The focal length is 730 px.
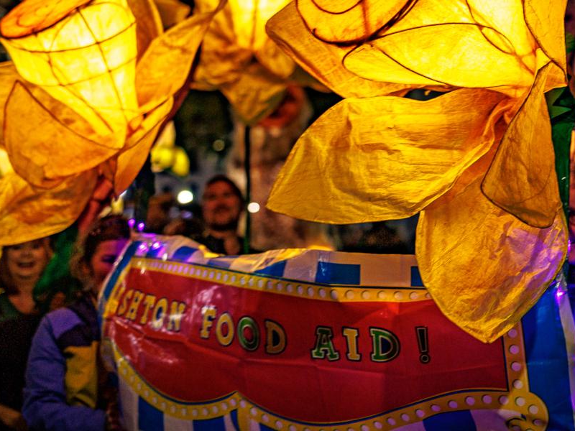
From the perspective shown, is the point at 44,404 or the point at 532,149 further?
the point at 44,404

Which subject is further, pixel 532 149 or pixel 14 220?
pixel 14 220

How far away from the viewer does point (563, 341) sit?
1.46 metres

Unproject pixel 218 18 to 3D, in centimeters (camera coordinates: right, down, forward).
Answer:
(-23, -66, 245)

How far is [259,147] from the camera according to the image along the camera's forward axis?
511cm

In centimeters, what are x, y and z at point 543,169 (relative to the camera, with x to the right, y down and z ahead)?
(48, -9, 134)

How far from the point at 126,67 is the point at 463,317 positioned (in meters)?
1.28

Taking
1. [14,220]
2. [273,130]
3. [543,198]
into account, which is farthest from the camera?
[273,130]

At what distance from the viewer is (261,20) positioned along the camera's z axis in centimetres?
244

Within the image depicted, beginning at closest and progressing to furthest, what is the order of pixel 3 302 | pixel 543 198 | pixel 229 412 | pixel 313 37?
pixel 543 198 → pixel 313 37 → pixel 229 412 → pixel 3 302

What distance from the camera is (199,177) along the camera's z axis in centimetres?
749

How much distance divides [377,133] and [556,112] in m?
0.38

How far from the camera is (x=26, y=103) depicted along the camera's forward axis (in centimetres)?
214

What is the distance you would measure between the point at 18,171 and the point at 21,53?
0.33 meters

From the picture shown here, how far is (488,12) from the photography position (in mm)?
1416

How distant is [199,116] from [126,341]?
4043mm

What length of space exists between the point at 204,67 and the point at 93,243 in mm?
815

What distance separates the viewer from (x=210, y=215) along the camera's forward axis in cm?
370

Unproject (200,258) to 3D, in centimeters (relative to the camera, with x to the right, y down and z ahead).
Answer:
(-25, 13, 216)

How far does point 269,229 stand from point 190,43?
281 centimetres

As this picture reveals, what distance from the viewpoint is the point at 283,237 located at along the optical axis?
4.79 metres

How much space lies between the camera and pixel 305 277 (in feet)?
5.97

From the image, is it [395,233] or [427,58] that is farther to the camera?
[395,233]
